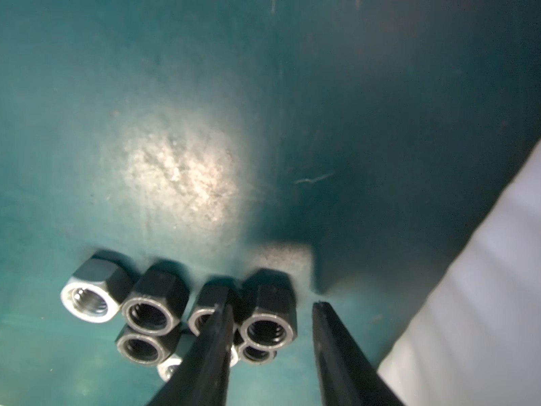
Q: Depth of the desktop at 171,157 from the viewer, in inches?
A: roughly 3.1 in
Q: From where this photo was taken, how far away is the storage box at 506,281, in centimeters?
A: roughly 8.3 cm
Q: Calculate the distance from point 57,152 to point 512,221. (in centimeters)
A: roughly 16.3 cm
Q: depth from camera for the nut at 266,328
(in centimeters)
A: roughly 10.0 cm
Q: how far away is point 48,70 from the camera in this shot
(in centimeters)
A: roughly 6.9 cm
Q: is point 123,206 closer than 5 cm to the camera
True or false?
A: false
